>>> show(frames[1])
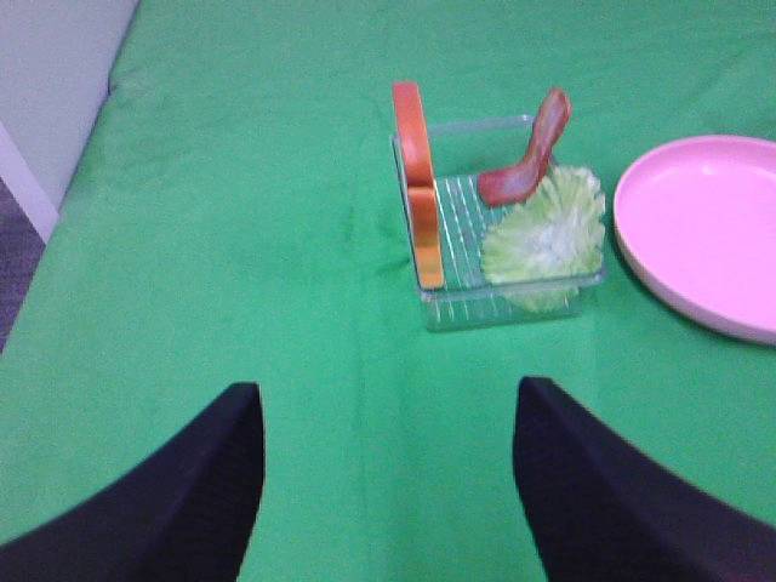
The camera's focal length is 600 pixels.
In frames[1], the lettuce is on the right.
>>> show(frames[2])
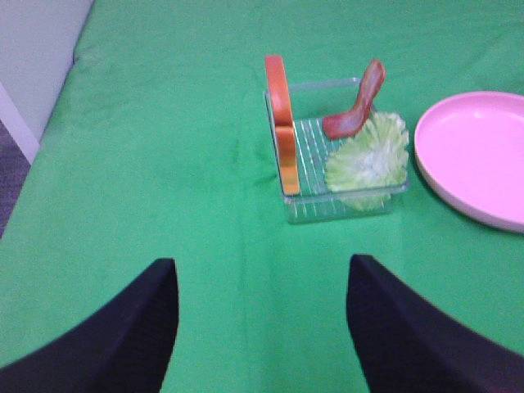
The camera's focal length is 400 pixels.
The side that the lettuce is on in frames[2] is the right.
